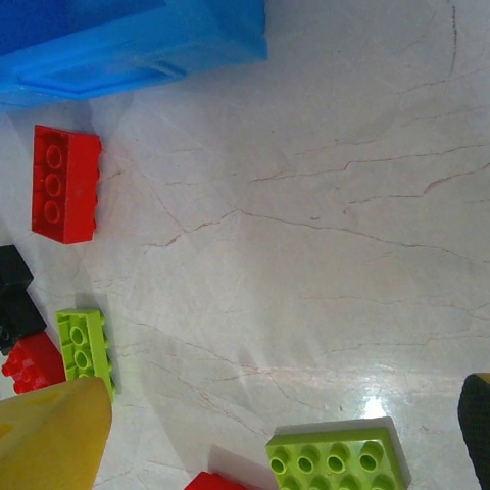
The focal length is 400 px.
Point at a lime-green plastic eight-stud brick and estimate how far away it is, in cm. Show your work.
Location: (339, 459)
Edge pixels: (268, 458), (397, 458)
Size in pixels = 397 − 268 = 129 px
Actual size ≈ 6.3 cm
Depth = focal length × actual size ÷ size in pixels = 400 × 6.3 ÷ 129 = 19.5 cm
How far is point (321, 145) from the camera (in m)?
0.179
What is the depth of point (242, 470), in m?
0.228
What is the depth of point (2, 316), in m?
0.279
